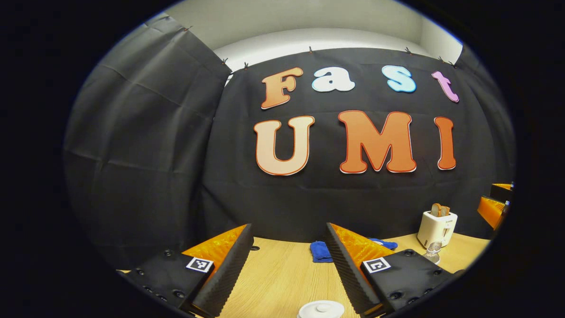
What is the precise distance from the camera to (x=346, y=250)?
0.088m

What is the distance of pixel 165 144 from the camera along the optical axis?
574 mm

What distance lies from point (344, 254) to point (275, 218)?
68.7cm

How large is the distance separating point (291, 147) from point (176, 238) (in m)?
0.801

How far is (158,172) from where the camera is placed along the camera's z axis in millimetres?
522

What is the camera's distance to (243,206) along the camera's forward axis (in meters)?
0.774

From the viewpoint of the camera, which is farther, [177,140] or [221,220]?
[221,220]

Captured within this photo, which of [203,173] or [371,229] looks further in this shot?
[203,173]

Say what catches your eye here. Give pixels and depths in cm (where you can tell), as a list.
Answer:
- white toaster (437, 228)
- blue cloth (320, 251): 48.8 cm
- white round teacup lid (320, 313)
- wooden table (278, 283)

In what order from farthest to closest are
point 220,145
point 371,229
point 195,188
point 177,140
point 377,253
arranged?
1. point 220,145
2. point 195,188
3. point 177,140
4. point 371,229
5. point 377,253

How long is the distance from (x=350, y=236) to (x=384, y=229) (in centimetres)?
65.2

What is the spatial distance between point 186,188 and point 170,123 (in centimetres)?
39.0

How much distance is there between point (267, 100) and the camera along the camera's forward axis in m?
0.856

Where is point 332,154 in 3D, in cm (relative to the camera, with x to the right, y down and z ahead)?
(22.7, -2.6, 66.0)

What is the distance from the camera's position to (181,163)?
656 millimetres

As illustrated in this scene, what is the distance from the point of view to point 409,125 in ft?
1.682

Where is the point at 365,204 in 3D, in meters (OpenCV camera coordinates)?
(0.369, 0.232, 0.576)

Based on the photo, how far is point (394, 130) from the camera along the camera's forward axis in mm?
542
